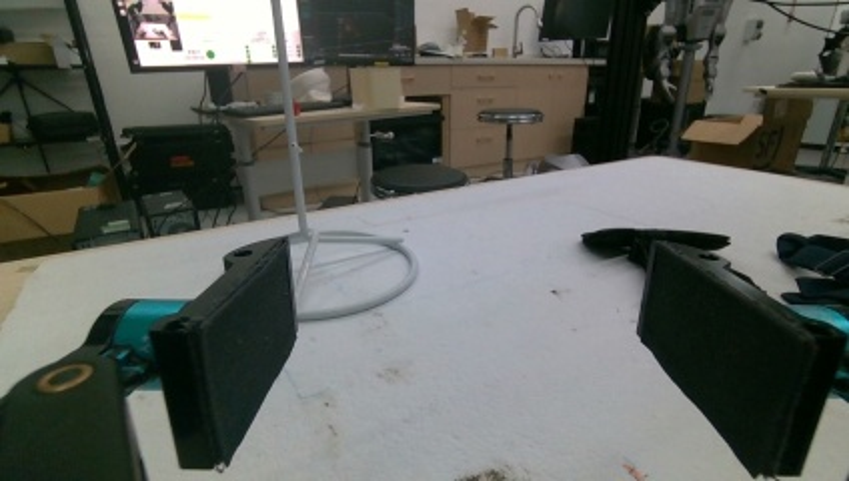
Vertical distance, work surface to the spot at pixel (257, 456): 0.0 cm
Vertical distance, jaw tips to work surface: 8.8 cm
